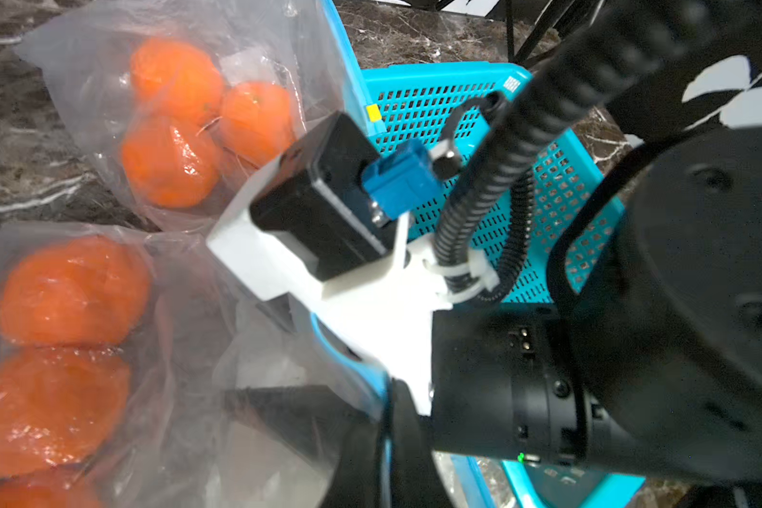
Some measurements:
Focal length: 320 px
When adding a border on one side to centre the orange @ <76, 290>, which side gets the border, right or left? Return JSON. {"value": "left"}
To push the orange @ <76, 290> off the farther of the photo's left and right edges, which side of it do I poke, right or left? Return JSON. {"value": "left"}
